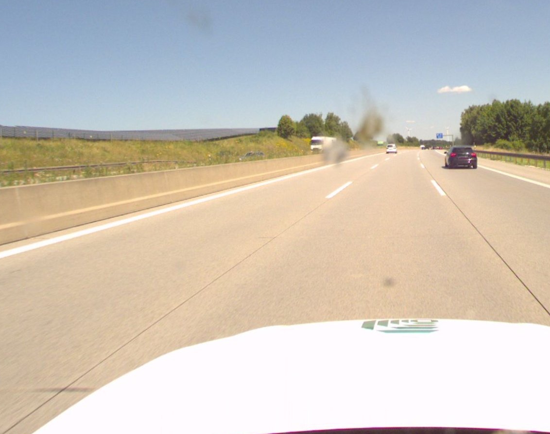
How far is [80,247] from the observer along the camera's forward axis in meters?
8.41

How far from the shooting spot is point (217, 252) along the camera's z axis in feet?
23.9

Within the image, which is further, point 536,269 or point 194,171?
point 194,171

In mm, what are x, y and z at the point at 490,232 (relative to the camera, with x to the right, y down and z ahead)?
(3632, 322, 7515)

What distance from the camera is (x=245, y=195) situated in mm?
15395

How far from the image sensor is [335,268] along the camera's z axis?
20.2 ft

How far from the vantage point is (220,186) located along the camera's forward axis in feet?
58.3

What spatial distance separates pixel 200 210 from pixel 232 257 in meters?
5.43

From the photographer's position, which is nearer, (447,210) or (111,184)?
(447,210)

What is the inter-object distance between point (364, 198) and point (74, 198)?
6.93 meters

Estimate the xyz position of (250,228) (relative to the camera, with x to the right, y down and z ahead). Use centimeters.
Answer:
(-36, 19, 933)

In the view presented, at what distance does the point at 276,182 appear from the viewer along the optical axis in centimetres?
2040

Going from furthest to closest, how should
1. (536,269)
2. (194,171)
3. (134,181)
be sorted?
(194,171) → (134,181) → (536,269)

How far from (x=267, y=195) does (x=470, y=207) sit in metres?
6.70

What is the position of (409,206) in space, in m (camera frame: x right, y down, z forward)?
(3.30, -0.21, 11.25)

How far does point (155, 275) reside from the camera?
6.33 m

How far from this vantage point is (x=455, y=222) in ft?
28.5

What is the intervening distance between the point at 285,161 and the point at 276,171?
216cm

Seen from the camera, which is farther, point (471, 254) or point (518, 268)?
point (471, 254)

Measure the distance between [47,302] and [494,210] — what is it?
825cm

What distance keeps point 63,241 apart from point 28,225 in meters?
0.95

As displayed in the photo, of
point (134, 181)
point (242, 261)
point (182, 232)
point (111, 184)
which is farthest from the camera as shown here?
point (134, 181)

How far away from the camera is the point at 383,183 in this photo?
1821cm
